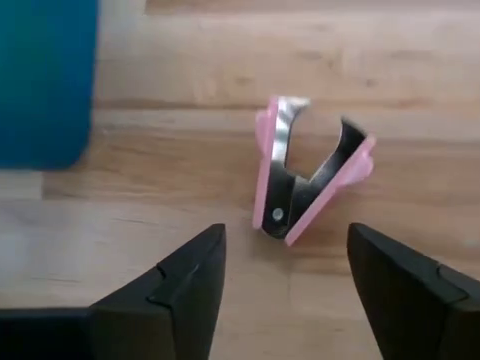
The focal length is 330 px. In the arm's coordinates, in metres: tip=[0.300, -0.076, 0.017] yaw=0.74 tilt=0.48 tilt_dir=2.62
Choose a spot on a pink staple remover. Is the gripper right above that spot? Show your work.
Pink staple remover: at (313, 182)
Going straight down, the gripper lands at: (297, 231)
Gap right in the picture ≈ 0.008 m
Gap up in the picture ≈ 0.020 m
Picture right, in the arm's axes = (cos(yaw), sin(yaw)) = (cos(0.74), sin(0.74)) = (0.738, 0.674)
Picture up, in the arm's axes = (-sin(yaw), cos(yaw)) = (-0.674, 0.738)
Move = gap right * picture right + gap up * picture up = 0.008 * (0.738, 0.674) + 0.020 * (-0.674, 0.738) = (-0.008, 0.020) m
New position = tip + move = (0.300, -0.076) + (-0.008, 0.020) = (0.292, -0.056) m
Length of the move = sqrt((-0.008)^2 + 0.020^2) = 0.022 m
Lined up (within 0.02 m)? 0.022 >= 0.02, so no
